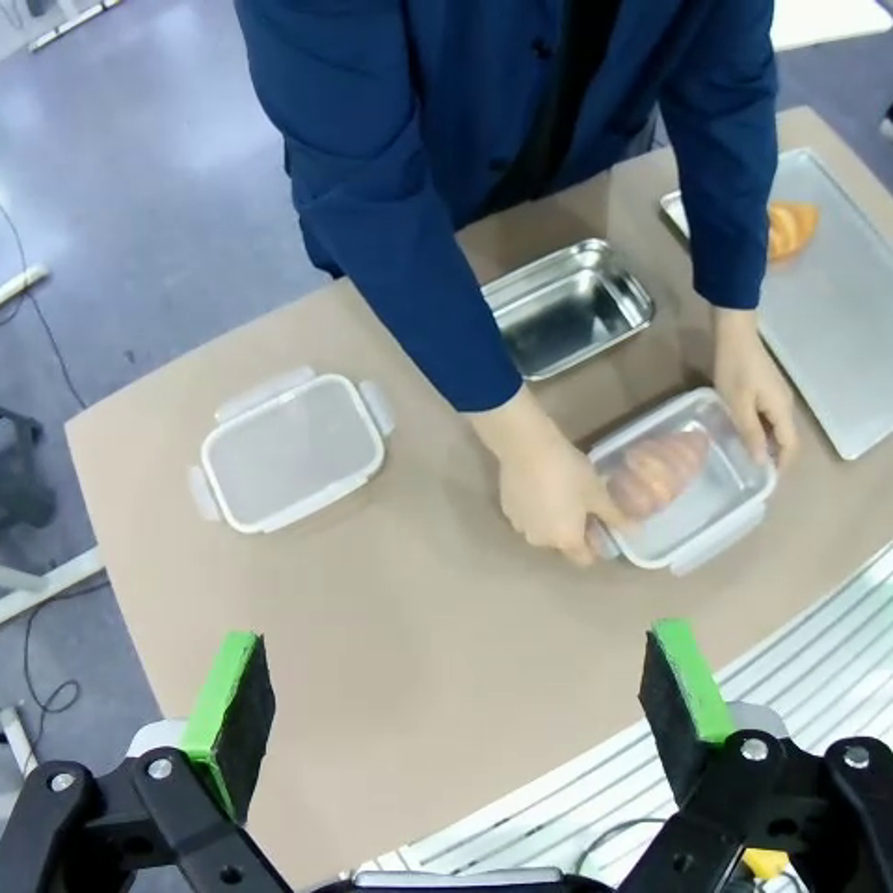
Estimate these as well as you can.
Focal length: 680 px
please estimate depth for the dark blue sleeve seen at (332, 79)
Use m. The dark blue sleeve seen at (332, 79) has a depth from the camera of 0.425 metres.
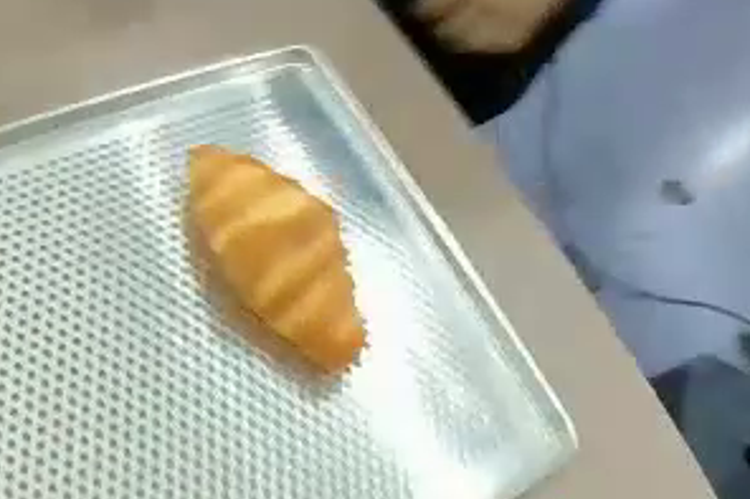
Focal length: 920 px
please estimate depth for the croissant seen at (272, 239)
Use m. The croissant seen at (272, 239) has a depth from the camera of 0.463 metres.
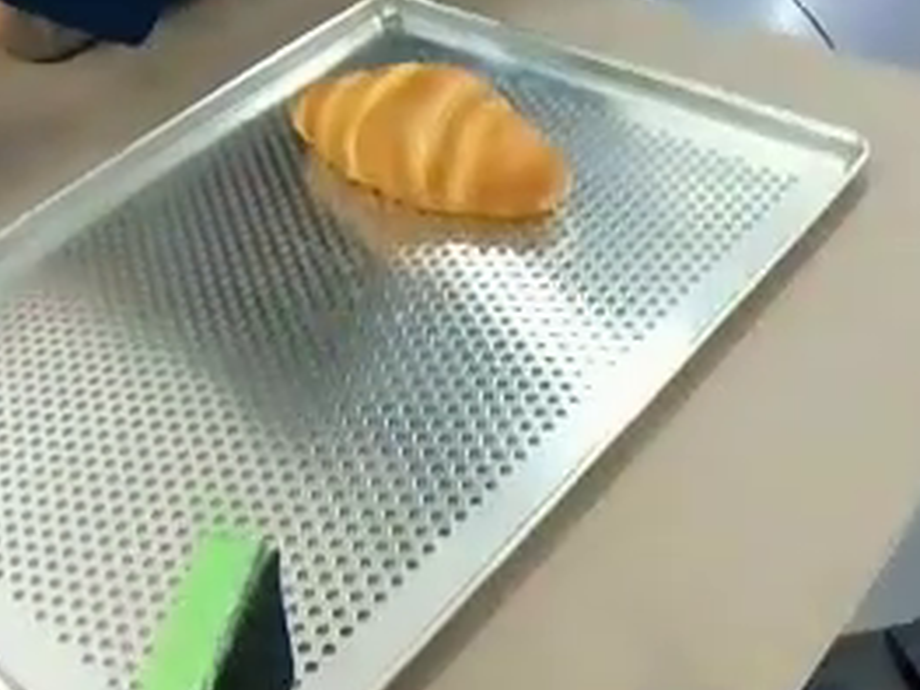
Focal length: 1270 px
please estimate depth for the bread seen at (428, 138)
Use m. The bread seen at (428, 138) has a depth from the camera of 0.534 metres.
